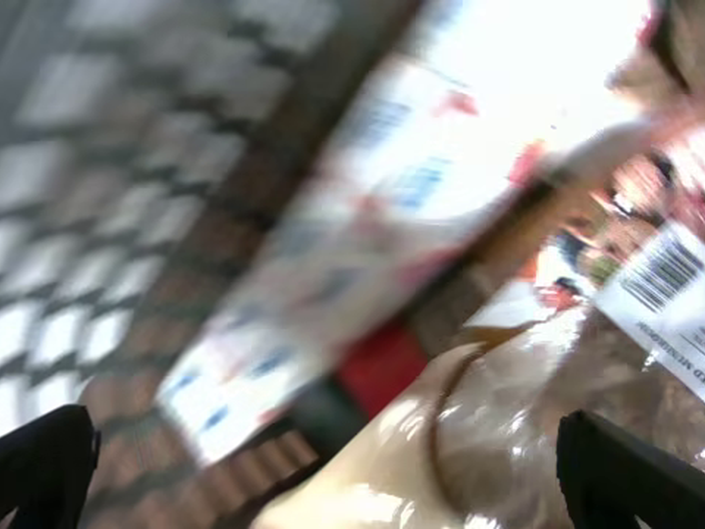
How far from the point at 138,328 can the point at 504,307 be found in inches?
7.30

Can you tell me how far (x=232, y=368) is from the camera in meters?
0.25

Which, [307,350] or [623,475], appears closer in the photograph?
[623,475]

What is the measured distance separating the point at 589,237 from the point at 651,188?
1.05 inches

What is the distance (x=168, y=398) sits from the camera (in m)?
0.26

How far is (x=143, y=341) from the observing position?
9.97 inches

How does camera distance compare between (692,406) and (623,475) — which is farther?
(692,406)

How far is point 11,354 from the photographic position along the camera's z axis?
20.1 cm

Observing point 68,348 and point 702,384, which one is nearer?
point 702,384

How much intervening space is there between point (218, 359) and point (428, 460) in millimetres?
124

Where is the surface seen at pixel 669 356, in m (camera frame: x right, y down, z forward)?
(0.108, 0.031, 0.168)

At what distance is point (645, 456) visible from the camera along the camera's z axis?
0.07 meters

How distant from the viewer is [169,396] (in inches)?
10.35

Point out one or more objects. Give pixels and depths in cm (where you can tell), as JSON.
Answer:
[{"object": "clear cream-coloured bag", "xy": [483, 426]}, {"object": "white printed pack", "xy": [351, 221]}, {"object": "barcoded packet", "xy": [689, 318], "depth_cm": 16.8}]

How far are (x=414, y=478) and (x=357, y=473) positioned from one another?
0.074ft

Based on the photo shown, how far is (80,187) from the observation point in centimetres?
19.2

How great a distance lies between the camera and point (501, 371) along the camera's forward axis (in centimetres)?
18.6

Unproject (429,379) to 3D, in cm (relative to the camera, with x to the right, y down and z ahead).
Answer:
(3.0, 4.6, 19.3)
